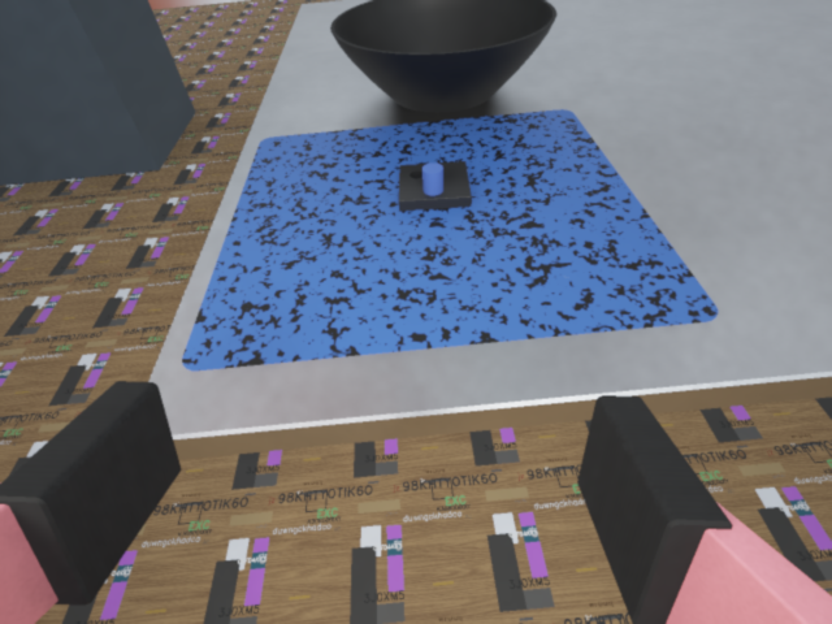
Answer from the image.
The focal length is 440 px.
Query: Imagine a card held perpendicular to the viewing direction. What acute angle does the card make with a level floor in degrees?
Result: 43
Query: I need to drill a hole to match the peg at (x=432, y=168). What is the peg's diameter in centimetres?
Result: 1.8
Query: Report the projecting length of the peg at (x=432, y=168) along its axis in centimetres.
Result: 2.1
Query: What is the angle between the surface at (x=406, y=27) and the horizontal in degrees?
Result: 53
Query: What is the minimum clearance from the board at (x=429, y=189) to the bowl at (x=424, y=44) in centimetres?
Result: 9.7
